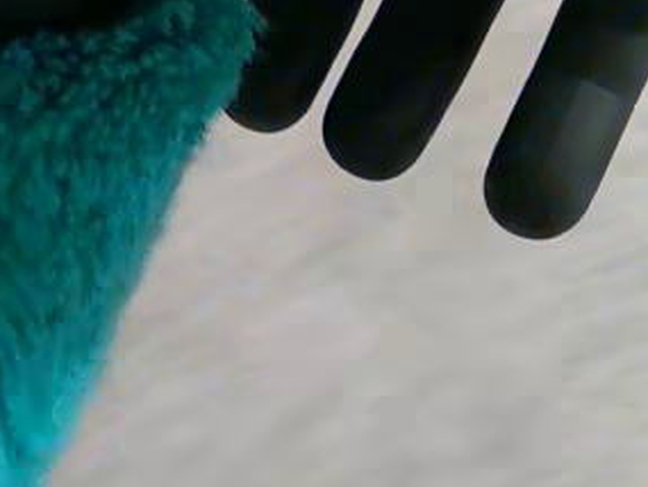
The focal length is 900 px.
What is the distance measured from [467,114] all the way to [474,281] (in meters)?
0.098

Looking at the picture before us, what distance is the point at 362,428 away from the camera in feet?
1.750

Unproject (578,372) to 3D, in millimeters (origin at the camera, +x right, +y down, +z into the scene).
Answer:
(153, 77, 555)

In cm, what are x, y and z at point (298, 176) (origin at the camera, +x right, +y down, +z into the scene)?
(-1.5, -3.9, 52.0)

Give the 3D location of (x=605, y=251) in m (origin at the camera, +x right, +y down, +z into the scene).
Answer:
(0.169, 0.004, 0.553)

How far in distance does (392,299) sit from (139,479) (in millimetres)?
178

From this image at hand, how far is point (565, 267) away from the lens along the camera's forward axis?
1.801 ft

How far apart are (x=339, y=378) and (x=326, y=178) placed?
0.383 feet

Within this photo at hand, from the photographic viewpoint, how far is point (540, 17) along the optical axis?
53.9 cm

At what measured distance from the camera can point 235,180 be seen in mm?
515

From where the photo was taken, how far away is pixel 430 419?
541 mm

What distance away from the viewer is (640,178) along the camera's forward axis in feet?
1.820

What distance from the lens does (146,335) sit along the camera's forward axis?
509 millimetres

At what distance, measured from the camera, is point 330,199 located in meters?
0.524

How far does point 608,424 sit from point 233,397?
23.0cm

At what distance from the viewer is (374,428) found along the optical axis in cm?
53.5
